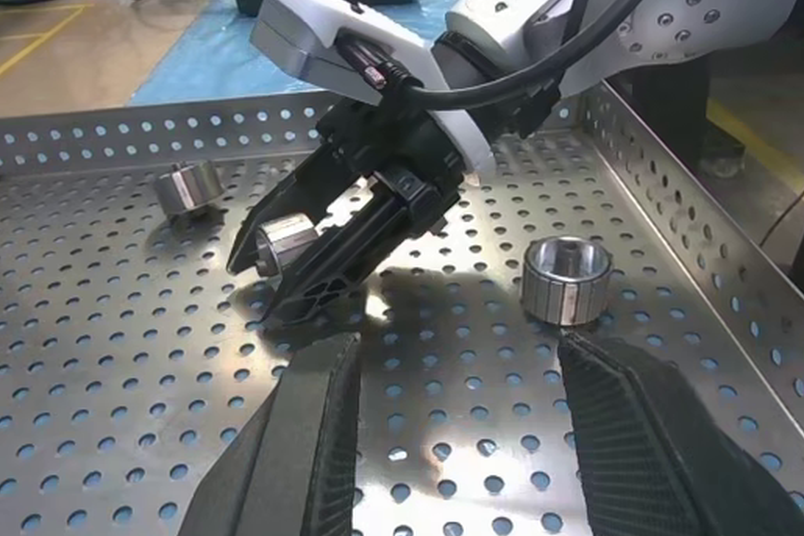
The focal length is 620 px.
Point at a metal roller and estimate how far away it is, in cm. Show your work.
Pixel: (569, 269)
Endpoints: (559, 324), (571, 238)
Apparent span = sqrt((571 - 559)^2 + (324 - 238)^2) = 87 px
Physical span: about 3.6 cm
Distance from the camera = focal length * physical span / apparent span = 620 * 3.6 / 87 = 25.7 cm
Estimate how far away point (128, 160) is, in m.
0.402
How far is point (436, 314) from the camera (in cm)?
26.2
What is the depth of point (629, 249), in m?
0.287
